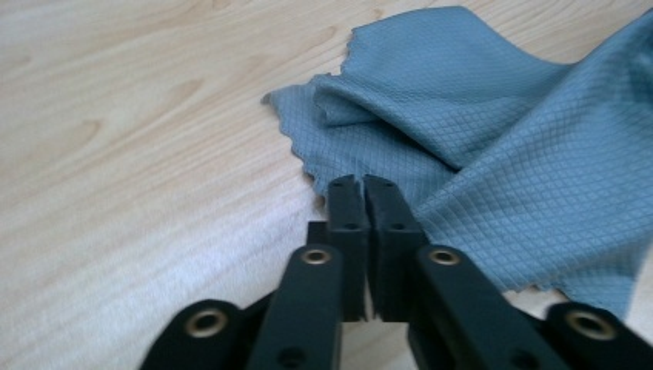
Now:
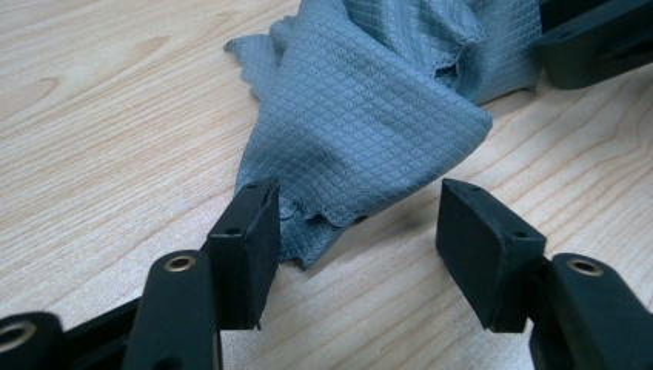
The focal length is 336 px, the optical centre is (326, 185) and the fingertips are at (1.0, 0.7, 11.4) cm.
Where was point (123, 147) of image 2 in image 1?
[168, 198]
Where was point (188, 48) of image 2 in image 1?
[223, 94]
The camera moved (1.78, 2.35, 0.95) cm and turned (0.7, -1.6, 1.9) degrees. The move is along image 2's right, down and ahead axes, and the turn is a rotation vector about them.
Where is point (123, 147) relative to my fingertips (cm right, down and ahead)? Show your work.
Same point in image 1: (168, 198)
Lens distortion: small
Without the rotation = (168, 198) rotated by (-0.7, 1.6, -1.9) degrees = (180, 207)
Disparity in y = 207 - 147 = 60 px
Pixels from centre = 207 - 185 = 22 px
Depth = (focal length · move down - pixels from centre · move ahead) / disparity = (336 · 2.35 - 22 · 0.95) / 60 = (789.6 - 20.9) / 60 = 768.7 / 60 = 12.8 cm
Right of the camera = (x - centre x) · depth / focal length = (123 - 326) · 12.8 / 336 = -7.7 cm
Down from the camera = (y - centre y) · depth / focal length = (147 - 185) · 12.8 / 336 = -1.4 cm
From the fingertips = (right, down, depth) - fingertips = (-7.7, -1.4, 12.8) - (1.0, 0.7, 11.4) = (-8.7, -2.1, 1.4) cm
If I closed now, would that point be between the fingertips? no
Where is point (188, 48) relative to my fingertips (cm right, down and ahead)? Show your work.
Same point in image 1: (223, 94)
Lens distortion: small
Without the rotation = (223, 94) rotated by (-0.7, 1.6, -1.9) degrees = (231, 102)
Disparity in y = 102 - 48 = 54 px
Pixels from centre = 102 - 185 = -83 px
Depth = (focal length · move down - pixels from centre · move ahead) / disparity = (336 · 2.35 - (-83) · 0.95) / 54 = (789.6 - (-78.85)) / 54 = 868.45 / 54 = 16.1 cm
Right of the camera = (x - centre x) · depth / focal length = (188 - 326) · 16.1 / 336 = -6.6 cm
Down from the camera = (y - centre y) · depth / focal length = (48 - 185) · 16.1 / 336 = -6.6 cm
From the fingertips = (right, down, depth) - fingertips = (-6.6, -6.6, 16.1) - (1.0, 0.7, 11.4) = (-7.6, -7.3, 4.7) cm
If I closed now, would that point be between the fingertips? no
